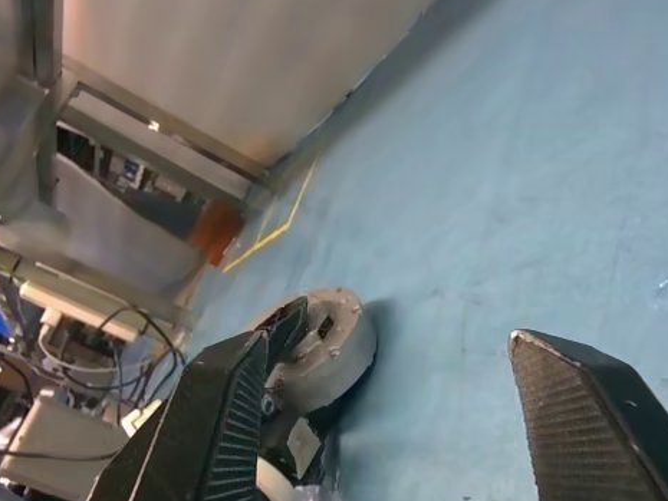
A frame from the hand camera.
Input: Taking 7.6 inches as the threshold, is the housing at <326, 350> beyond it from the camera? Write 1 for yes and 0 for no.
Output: 1
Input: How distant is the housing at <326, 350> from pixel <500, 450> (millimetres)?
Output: roughly 127 millimetres
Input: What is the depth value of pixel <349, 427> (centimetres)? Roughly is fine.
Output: Approximately 34 centimetres.
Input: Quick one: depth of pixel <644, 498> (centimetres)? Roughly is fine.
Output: Close to 6 centimetres.
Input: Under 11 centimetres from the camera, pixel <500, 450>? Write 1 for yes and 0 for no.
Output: 0
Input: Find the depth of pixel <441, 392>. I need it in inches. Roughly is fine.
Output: Around 11 inches.
